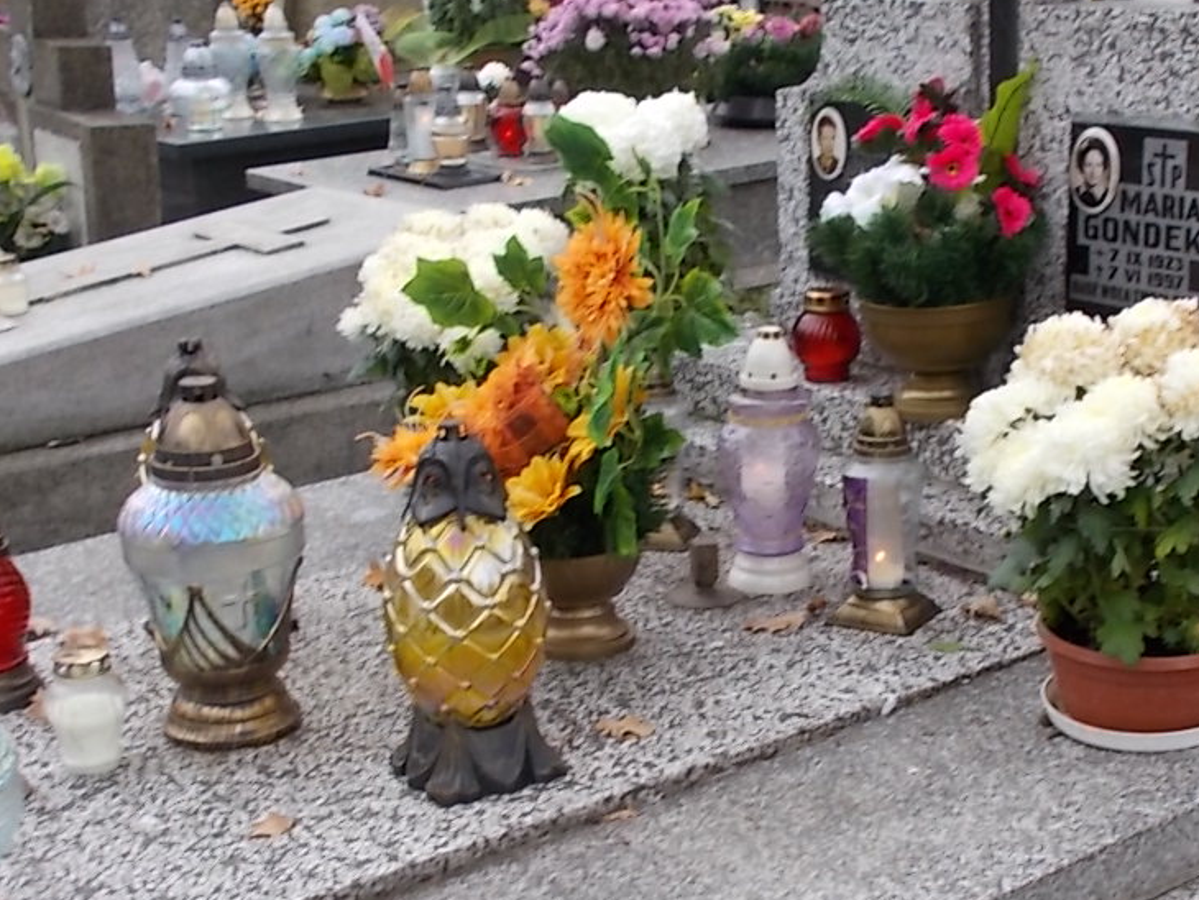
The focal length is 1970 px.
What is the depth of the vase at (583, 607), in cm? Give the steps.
Edge pixels: (592, 555), (592, 661)
True size ~ 12.4 cm
Size in pixels = 661 - 555 = 106 px
Distance = focal length * true size / size in pixels = 1970 * 12.4 / 106 = 230.5 cm
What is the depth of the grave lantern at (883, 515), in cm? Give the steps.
Edge pixels: (889, 397), (870, 632)
True size ~ 29.0 cm
Size in pixels = sqrt((889 - 870)**2 + (632 - 397)**2) = 236 px
Distance = focal length * true size / size in pixels = 1970 * 29.0 / 236 = 242.1 cm
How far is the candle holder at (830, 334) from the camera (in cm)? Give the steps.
Edge pixels: (827, 283), (827, 384)
True size ~ 15.6 cm
Size in pixels = 384 - 283 = 101 px
Distance = focal length * true size / size in pixels = 1970 * 15.6 / 101 = 304.3 cm
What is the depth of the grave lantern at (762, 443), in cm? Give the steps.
Edge pixels: (767, 325), (767, 596)
True size ~ 35.8 cm
Size in pixels = 596 - 325 = 271 px
Distance = focal length * true size / size in pixels = 1970 * 35.8 / 271 = 260.2 cm
